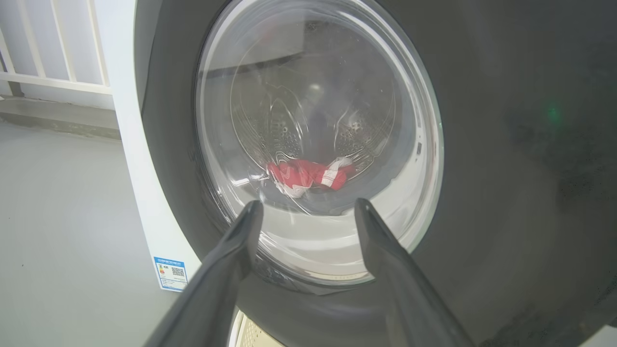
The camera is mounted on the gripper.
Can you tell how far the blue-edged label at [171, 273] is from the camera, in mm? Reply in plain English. The depth is 523 mm.
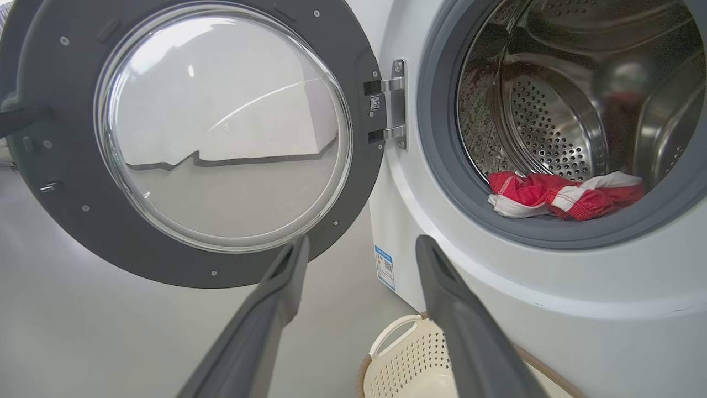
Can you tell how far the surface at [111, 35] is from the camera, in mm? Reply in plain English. The depth is 258 mm.
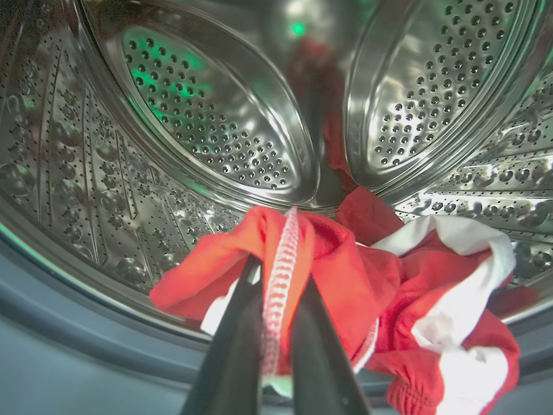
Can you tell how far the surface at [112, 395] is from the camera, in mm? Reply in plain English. The depth is 154 mm.
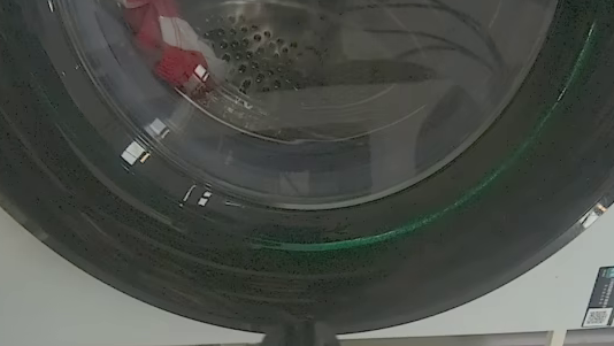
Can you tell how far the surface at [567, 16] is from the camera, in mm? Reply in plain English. The depth is 338 mm.
